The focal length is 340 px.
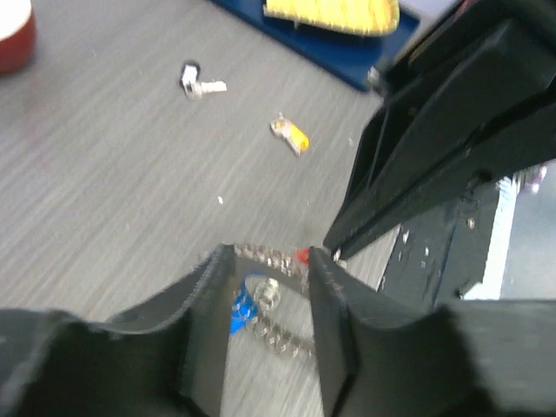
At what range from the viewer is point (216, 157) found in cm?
38.8

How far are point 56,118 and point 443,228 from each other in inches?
18.05

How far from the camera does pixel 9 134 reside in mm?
356

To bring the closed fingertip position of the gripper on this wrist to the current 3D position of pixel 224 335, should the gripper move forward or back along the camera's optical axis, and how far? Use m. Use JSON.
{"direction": "back", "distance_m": 0.035}

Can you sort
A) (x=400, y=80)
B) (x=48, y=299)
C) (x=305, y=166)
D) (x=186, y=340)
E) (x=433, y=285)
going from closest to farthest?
(x=186, y=340) < (x=400, y=80) < (x=48, y=299) < (x=433, y=285) < (x=305, y=166)

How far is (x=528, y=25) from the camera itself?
102 mm

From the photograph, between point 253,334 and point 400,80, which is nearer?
point 400,80

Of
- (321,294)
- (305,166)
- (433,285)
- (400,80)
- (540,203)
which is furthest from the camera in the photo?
(540,203)

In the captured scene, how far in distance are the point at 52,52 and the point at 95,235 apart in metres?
0.26

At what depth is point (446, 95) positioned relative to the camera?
0.12 metres

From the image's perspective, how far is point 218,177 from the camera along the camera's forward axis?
377 mm

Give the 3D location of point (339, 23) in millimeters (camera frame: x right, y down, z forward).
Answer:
(89, -274, 498)

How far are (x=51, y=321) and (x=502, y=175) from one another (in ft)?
0.49

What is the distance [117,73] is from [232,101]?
144 mm

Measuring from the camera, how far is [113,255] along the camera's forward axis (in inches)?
12.59

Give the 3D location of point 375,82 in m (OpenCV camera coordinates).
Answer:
(0.052, -0.069, 0.183)

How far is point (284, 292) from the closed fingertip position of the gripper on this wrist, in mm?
194

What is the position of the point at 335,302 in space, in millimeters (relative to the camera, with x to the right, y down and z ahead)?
(14, 23, 85)

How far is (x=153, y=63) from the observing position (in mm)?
434

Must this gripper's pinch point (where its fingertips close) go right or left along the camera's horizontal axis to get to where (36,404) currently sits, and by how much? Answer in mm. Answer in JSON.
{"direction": "left", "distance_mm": 19}

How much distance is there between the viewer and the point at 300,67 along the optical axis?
0.48 m

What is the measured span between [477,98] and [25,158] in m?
0.40

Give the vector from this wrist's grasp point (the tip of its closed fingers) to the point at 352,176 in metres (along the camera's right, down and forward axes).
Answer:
(0.045, -0.037, 0.046)

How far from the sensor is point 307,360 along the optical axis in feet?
1.01

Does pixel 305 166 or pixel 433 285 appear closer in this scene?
pixel 433 285

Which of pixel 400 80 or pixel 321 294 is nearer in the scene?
pixel 321 294
